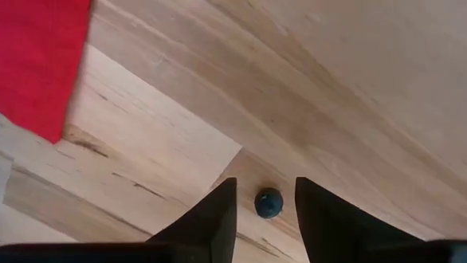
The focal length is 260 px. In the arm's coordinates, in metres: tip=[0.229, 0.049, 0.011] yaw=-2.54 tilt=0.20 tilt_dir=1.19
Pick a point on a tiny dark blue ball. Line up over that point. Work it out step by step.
Tiny dark blue ball: pixel (268, 202)
Going straight down, the gripper lands at: (273, 158)
Gap right in the picture ≈ -0.001 m
Gap up in the picture ≈ -0.019 m
Picture right, in the arm's axes = (cos(yaw), sin(yaw)) = (cos(-2.54), sin(-2.54)) = (-0.824, -0.566)
Picture up, in the arm's axes = (-sin(yaw), cos(yaw)) = (0.566, -0.824)
Move = gap right · picture right + gap up · picture up = -0.001 · (-0.824, -0.566) + (-0.019) · (0.566, -0.824) = (-0.010, 0.016) m
Target = tip + move = (0.229, 0.049) + (-0.010, 0.016) = (0.219, 0.065) m
Length of the move = √((-0.010)² + 0.016²) = 0.019 m
Lined up to begin with (within 0.02 m)? 0.019 < 0.02, so yes
